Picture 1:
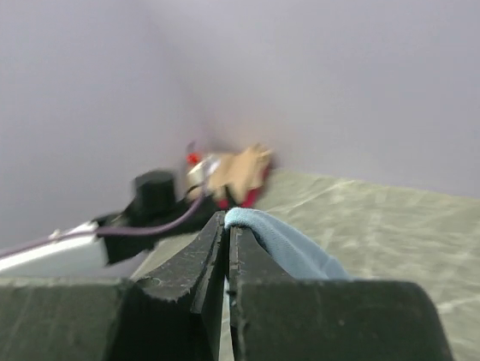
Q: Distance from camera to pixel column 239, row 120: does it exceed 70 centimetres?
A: yes
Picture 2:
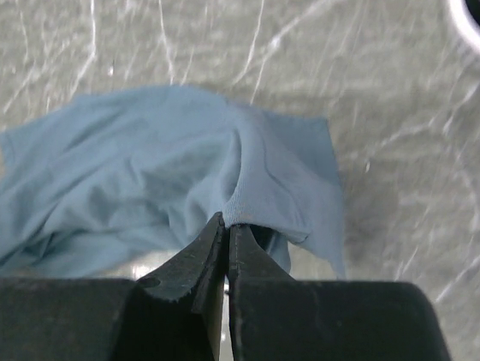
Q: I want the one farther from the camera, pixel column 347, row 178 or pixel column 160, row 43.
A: pixel column 160, row 43
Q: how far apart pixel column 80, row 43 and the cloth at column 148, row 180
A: ~25.3 centimetres
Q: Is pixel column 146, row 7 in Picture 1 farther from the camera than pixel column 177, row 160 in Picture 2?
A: yes
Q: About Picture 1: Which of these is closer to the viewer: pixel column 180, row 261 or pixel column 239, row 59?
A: pixel column 180, row 261
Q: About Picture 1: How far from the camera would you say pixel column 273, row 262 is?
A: ~9.0 centimetres
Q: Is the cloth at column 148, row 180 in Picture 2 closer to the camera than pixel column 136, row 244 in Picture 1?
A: yes
